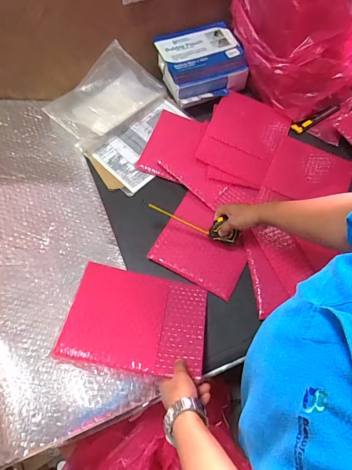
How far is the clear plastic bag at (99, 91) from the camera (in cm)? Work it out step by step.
Edge pixels: (68, 132), (140, 65)
True size across the line of sight ≈ 26.1 cm
Size in pixels = √((140 − 68)² + (132 − 65)²) = 98 px
Focal length ≈ 320 px
Distance = focal length × true size ÷ size in pixels = 320 × 26.1 ÷ 98 = 85.2 cm
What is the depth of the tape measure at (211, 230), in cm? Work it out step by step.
Edge pixels: (148, 202), (231, 244)
True size across the line of sight ≈ 19.9 cm
Size in pixels = √((231 − 148)² + (244 − 202)²) = 93 px
Distance = focal length × true size ÷ size in pixels = 320 × 19.9 ÷ 93 = 68.5 cm
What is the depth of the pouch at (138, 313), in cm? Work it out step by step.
Edge pixels: (66, 317), (204, 349)
True size across the line of sight ≈ 28.1 cm
Size in pixels = √((204 − 66)² + (349 − 317)²) = 142 px
Distance = focal length × true size ÷ size in pixels = 320 × 28.1 ÷ 142 = 63.3 cm
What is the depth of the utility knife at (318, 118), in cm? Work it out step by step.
Edge pixels: (290, 129), (340, 106)
True size across the line of sight ≈ 15.5 cm
Size in pixels = √((340 − 290)² + (129 − 106)²) = 55 px
Distance = focal length × true size ÷ size in pixels = 320 × 15.5 ÷ 55 = 90.2 cm
